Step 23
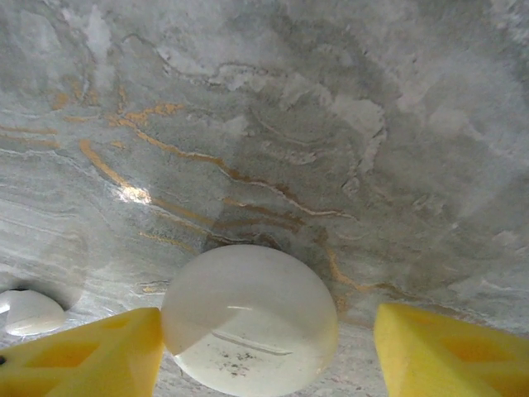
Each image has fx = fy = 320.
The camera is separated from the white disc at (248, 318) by 7.7 cm.
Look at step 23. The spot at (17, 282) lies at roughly 11.0 cm from the camera.
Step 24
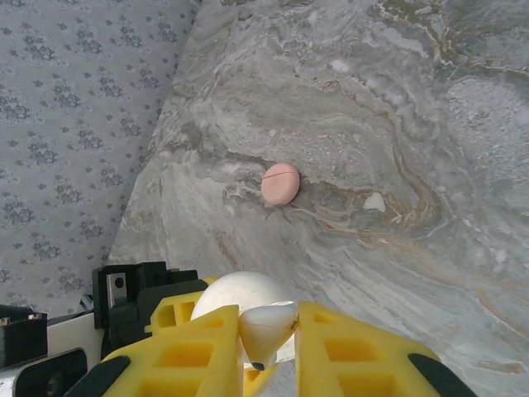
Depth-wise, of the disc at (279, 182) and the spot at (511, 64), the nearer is the spot at (511, 64).
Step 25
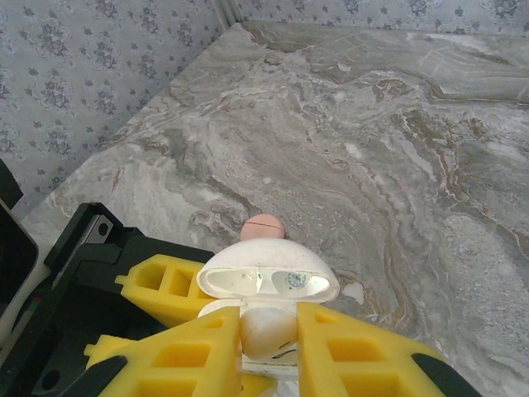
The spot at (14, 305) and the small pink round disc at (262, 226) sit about 25.0 cm from each other.
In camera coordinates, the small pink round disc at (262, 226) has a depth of 35.3 cm.
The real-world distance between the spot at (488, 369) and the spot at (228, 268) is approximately 24.4 cm.
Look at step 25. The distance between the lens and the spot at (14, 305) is 12.0 cm.
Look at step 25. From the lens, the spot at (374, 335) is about 7.1 cm away.
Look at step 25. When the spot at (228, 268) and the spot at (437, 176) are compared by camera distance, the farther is the spot at (437, 176).
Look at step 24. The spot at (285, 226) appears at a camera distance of 36.2 cm.
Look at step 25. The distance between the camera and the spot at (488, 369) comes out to 23.7 cm.
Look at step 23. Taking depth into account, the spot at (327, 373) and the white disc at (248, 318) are 5.7 cm apart.
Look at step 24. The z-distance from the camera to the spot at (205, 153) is 51.8 cm.
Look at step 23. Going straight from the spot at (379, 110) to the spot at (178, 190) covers 5.4 cm.
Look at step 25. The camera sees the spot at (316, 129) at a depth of 44.4 cm.
